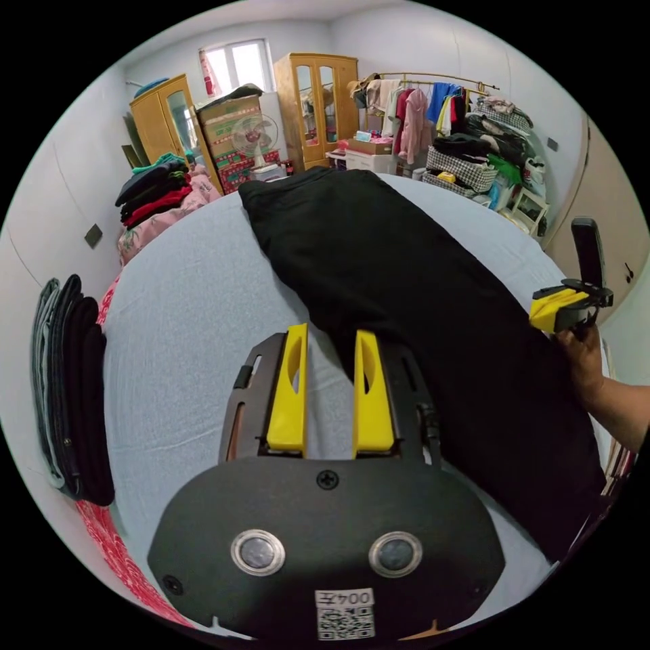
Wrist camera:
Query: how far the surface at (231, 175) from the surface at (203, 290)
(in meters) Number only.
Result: 2.810
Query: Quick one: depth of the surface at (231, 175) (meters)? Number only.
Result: 1.855
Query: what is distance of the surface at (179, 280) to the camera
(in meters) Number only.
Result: 0.276
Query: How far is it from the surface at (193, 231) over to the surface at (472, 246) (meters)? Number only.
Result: 0.613
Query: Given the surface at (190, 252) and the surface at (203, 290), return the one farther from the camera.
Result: surface at (190, 252)
